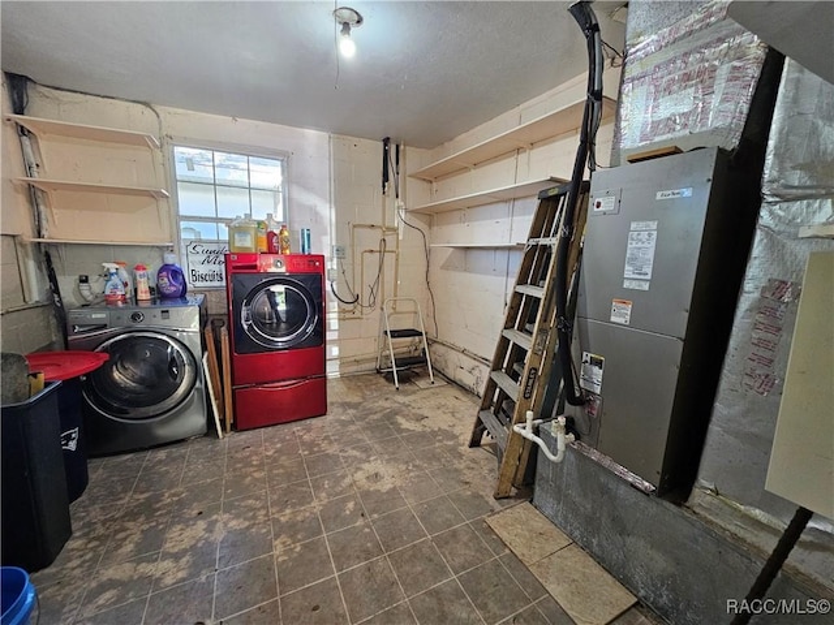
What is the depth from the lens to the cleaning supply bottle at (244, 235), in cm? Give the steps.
Edge pixels: (242, 218), (242, 252)
Real span parallel to the image plane ~ 27.7 cm
Span in the image = 252 - 218 = 34 px
Focal length ~ 350 px
Depth = focal length * real span / span in the image = 350 * 27.7 / 34 = 285.1 cm
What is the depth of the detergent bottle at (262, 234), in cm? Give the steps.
Edge pixels: (261, 220), (262, 253)
Real span parallel to the image plane ~ 26.7 cm
Span in the image = sqrt((262 - 261)**2 + (253 - 220)**2) = 33 px
Depth = focal length * real span / span in the image = 350 * 26.7 / 33 = 283.2 cm
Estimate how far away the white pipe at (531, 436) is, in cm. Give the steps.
Edge pixels: (514, 424), (561, 461)
Real span parallel to the image plane ~ 28.5 cm
Span in the image = sqrt((561 - 514)**2 + (461 - 424)**2) = 60 px
Depth = focal length * real span / span in the image = 350 * 28.5 / 60 = 166.2 cm
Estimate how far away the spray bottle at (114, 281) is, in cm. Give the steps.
Edge pixels: (113, 263), (114, 304)
Real span parallel to the image plane ~ 30.0 cm
Span in the image = sqrt((114 - 113)**2 + (304 - 263)**2) = 41 px
Depth = focal length * real span / span in the image = 350 * 30.0 / 41 = 256.1 cm
